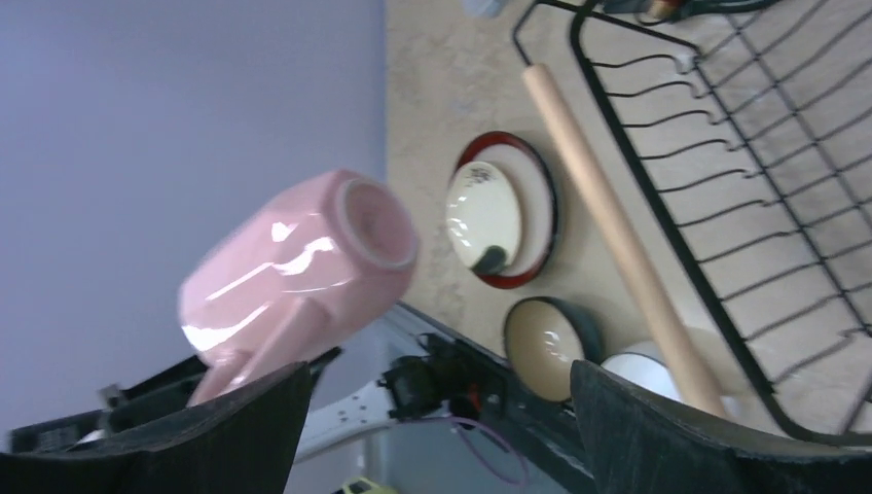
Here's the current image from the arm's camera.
**Question:** If you kept only the pixel columns with index above width / 2, would the pink mug located at (300, 278) still be visible?
**Answer:** No

**Question:** If you had to point to where the dish rack located at (746, 151) isn't, would you point left or right of centre?
**Answer:** Left

